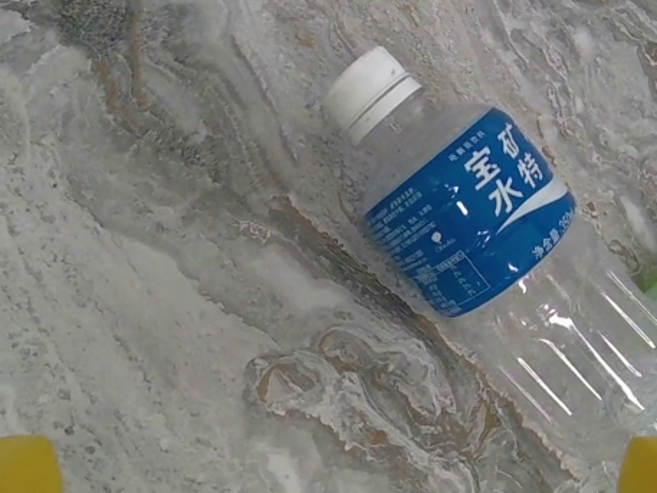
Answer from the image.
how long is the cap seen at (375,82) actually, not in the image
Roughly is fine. 30 millimeters.
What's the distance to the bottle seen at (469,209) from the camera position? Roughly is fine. 174 millimeters.
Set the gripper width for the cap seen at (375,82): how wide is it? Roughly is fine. 20 millimeters.
